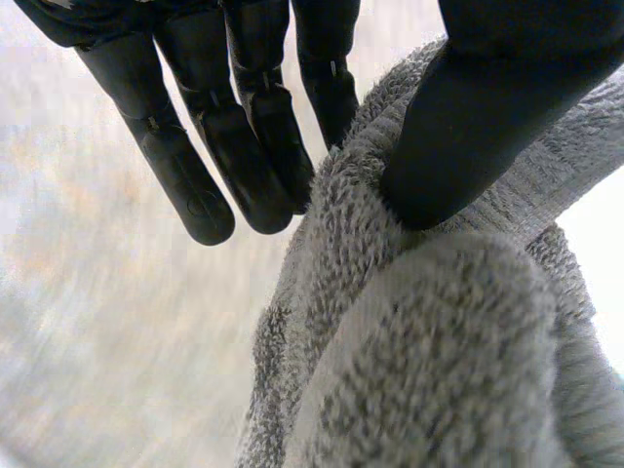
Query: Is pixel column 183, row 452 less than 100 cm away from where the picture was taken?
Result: yes
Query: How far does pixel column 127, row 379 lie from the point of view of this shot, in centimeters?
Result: around 50.0 cm
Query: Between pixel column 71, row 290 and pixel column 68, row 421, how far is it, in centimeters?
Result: around 16.6 cm
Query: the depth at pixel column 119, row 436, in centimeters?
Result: around 49.2 cm
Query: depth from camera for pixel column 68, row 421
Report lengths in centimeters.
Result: around 48.0 cm
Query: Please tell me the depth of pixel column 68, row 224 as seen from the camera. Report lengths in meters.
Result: around 0.499 m
